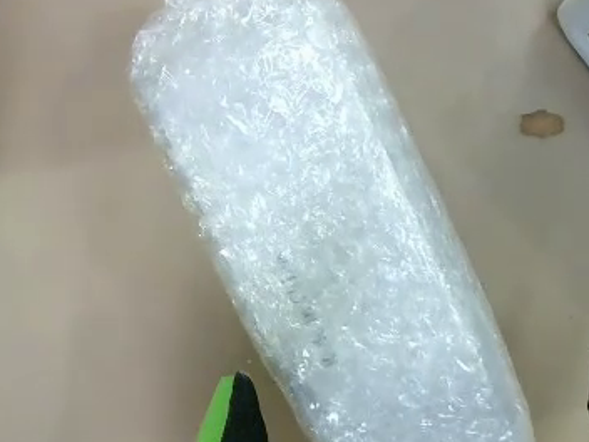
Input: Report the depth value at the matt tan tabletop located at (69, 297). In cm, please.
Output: Approximately 24.4 centimetres
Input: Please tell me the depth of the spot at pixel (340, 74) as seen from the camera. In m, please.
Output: Approximately 0.134 metres
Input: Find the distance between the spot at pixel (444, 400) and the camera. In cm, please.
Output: Approximately 14.0 centimetres
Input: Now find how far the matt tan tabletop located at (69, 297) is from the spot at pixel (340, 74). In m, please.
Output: Approximately 0.166 metres
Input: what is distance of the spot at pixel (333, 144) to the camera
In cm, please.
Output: Approximately 13.5 centimetres
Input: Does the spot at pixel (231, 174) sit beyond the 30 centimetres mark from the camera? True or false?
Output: False
